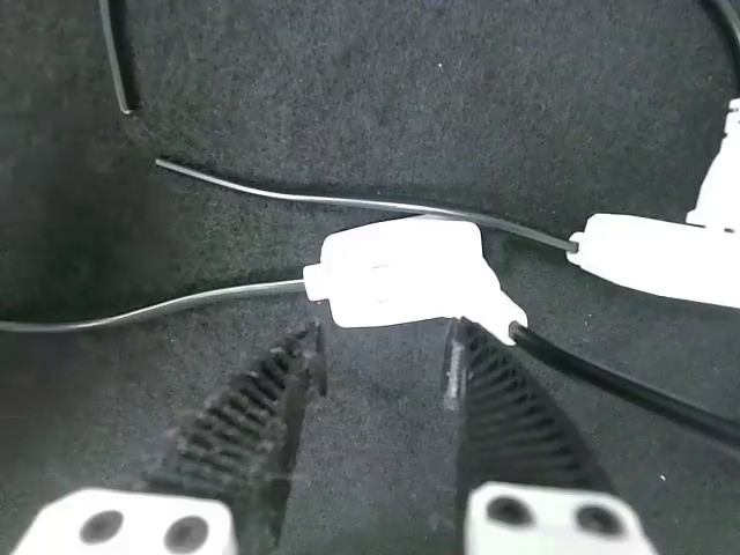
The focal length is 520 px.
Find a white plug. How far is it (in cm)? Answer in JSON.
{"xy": [417, 268], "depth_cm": 15.4}
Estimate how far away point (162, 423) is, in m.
0.204
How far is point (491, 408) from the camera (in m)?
0.100
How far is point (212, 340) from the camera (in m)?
0.191
